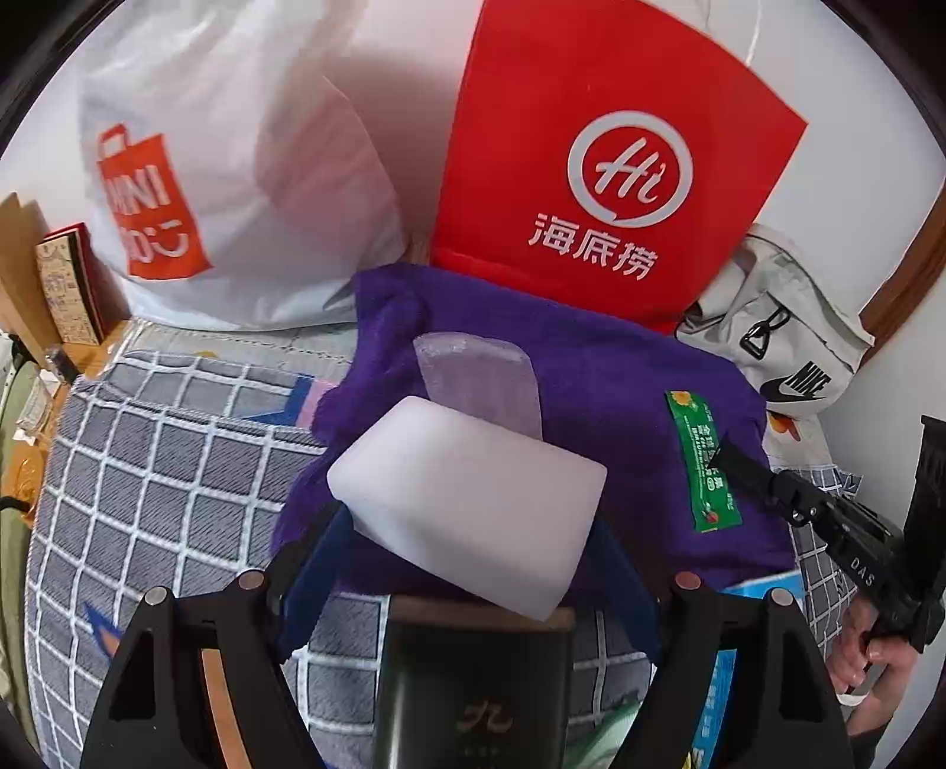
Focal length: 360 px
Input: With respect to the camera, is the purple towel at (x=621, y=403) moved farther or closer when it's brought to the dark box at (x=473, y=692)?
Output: closer
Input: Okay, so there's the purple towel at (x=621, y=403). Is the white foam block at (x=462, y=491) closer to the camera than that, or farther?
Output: closer
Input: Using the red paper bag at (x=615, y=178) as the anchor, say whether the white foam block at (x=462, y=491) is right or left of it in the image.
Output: left
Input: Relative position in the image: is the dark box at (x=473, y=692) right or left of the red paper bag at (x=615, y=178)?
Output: left
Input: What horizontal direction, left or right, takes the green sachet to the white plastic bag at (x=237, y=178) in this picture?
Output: left
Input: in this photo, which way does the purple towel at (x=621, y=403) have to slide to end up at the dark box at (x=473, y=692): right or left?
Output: left
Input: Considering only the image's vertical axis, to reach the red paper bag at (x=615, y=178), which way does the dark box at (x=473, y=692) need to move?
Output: up
